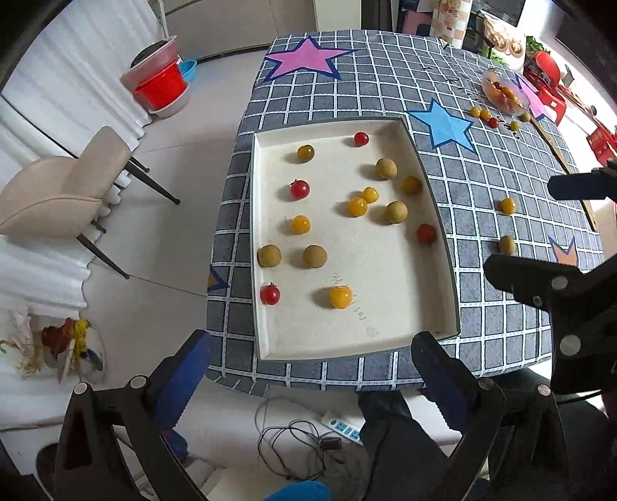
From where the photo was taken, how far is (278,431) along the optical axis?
2.317ft

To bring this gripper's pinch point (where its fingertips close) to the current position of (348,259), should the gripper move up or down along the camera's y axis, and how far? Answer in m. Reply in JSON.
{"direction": "up", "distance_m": 0.039}

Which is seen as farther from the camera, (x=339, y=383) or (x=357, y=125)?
(x=357, y=125)

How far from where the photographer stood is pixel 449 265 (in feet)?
0.727

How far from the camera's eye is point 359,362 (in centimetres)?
23.7

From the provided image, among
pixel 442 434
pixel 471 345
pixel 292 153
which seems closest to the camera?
pixel 471 345

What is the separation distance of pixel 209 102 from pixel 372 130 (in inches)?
53.71

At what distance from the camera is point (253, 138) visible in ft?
0.926

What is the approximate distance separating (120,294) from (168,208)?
1.650ft

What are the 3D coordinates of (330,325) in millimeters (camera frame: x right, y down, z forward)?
(21, 67, 248)

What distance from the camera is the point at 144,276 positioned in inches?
35.58

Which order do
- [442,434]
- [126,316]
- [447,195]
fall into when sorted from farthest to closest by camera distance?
[126,316] → [442,434] → [447,195]

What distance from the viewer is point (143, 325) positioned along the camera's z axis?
2.794 ft

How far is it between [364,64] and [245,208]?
0.395m

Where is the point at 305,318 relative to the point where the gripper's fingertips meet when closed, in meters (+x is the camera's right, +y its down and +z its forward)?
(-0.006, 0.025, 0.122)

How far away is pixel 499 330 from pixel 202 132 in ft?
4.696

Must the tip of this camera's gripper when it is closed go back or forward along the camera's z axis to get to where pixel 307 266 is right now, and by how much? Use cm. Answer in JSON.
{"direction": "forward", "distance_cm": 13.5}

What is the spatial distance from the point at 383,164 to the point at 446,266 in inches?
5.59

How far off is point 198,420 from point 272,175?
974mm

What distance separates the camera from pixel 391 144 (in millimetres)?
296

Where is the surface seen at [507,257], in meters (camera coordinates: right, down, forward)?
(0.088, -0.002, 0.079)

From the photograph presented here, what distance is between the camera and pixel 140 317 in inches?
33.95

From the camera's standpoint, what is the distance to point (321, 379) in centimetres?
23.6

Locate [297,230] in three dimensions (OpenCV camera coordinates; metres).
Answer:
(-0.015, -0.037, 0.265)

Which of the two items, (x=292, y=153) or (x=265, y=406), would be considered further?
(x=265, y=406)

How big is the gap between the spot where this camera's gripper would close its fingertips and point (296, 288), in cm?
13.2

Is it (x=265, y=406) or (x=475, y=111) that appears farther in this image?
(x=265, y=406)
